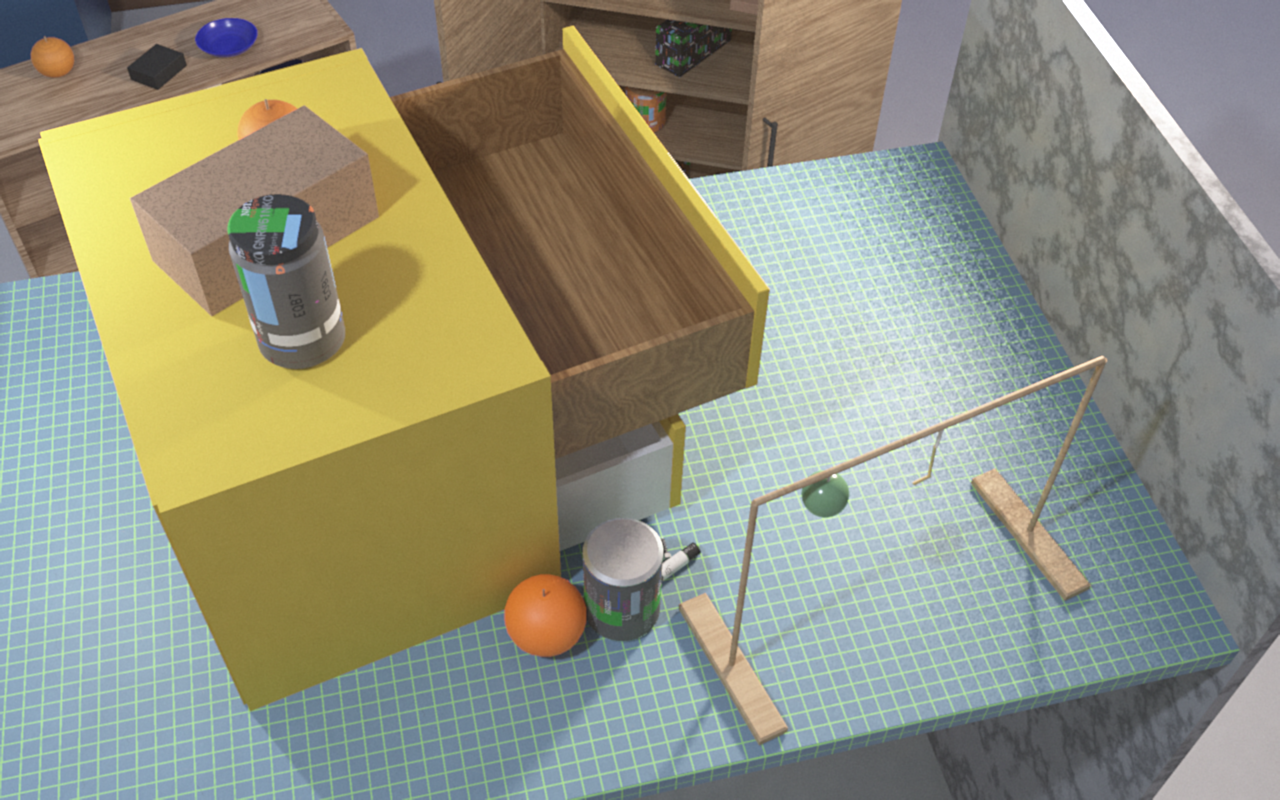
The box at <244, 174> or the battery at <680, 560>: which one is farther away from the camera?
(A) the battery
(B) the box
A
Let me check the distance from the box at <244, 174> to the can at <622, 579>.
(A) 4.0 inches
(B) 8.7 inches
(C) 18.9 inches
C
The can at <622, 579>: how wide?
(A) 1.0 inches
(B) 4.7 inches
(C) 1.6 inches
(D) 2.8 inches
D
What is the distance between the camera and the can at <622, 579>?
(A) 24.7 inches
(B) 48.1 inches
B
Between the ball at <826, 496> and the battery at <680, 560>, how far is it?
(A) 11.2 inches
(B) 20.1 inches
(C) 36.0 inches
A
